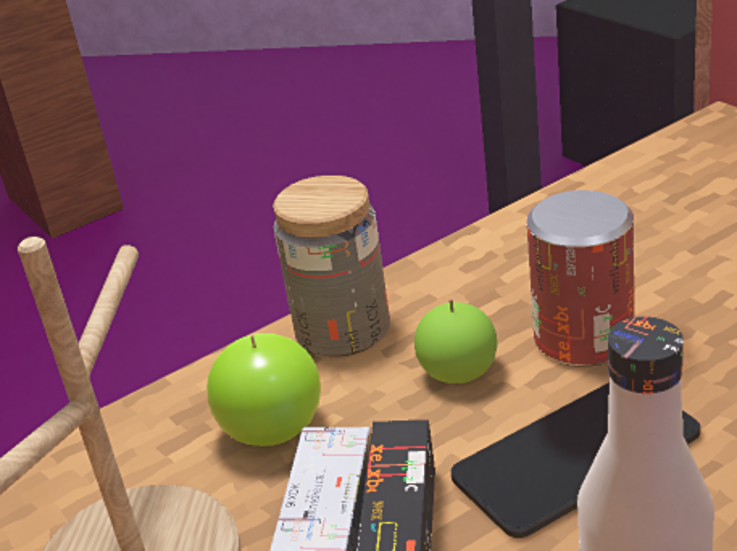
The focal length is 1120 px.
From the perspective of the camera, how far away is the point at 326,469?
702mm

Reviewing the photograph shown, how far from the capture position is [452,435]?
2.529ft

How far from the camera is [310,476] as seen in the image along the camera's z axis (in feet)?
2.294

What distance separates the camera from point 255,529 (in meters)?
0.720

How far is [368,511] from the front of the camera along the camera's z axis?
2.157ft

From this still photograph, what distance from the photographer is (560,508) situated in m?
0.691

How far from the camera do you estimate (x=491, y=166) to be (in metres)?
2.495

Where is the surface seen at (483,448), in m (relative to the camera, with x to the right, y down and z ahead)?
(0.076, 0.115, 0.746)

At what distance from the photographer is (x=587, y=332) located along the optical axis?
0.793 metres

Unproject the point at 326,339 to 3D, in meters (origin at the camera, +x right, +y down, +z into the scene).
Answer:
(-0.032, 0.048, 0.848)

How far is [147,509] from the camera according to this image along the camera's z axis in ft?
2.387
